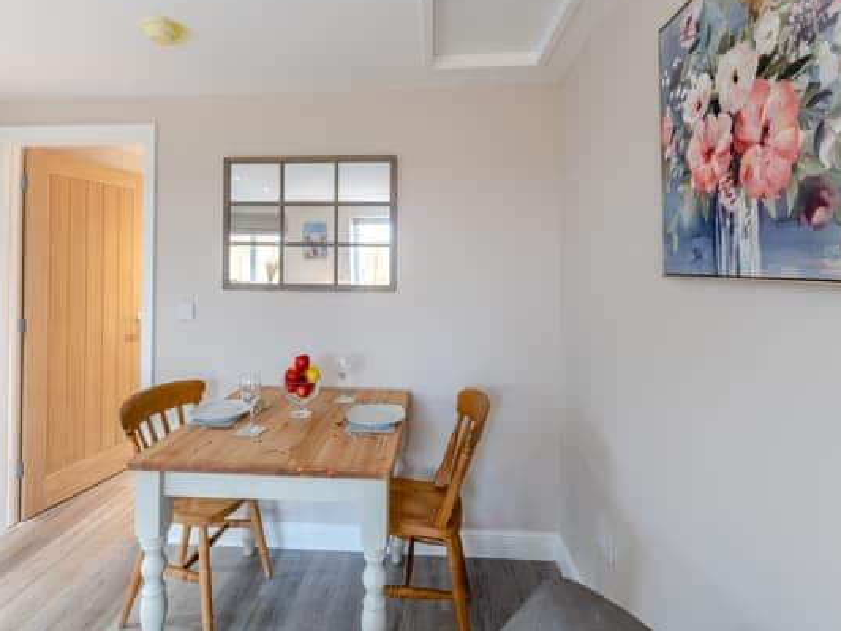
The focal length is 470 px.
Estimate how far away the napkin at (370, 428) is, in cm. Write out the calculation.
Edges: (345, 425), (399, 425)
True size: about 21.0 cm
Apparent size = 399 - 345 = 54 px
Depth = focal length * true size / apparent size = 470 * 21.0 / 54 = 182.8 cm
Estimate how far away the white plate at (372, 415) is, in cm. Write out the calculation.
Edges: (346, 415), (405, 415)
True size: about 24.3 cm
Apparent size = 405 - 346 = 59 px
Depth = focal length * true size / apparent size = 470 * 24.3 / 59 = 193.6 cm
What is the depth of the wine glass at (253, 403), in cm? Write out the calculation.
Edges: (250, 373), (251, 436)
True size: about 27.0 cm
Apparent size = sqrt((251 - 250)^2 + (436 - 373)^2) = 63 px
Depth = focal length * true size / apparent size = 470 * 27.0 / 63 = 201.4 cm
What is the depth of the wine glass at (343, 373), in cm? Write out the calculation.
Edges: (343, 355), (343, 386)
True size: about 15.8 cm
Apparent size = 386 - 355 = 31 px
Depth = focal length * true size / apparent size = 470 * 15.8 / 31 = 239.5 cm
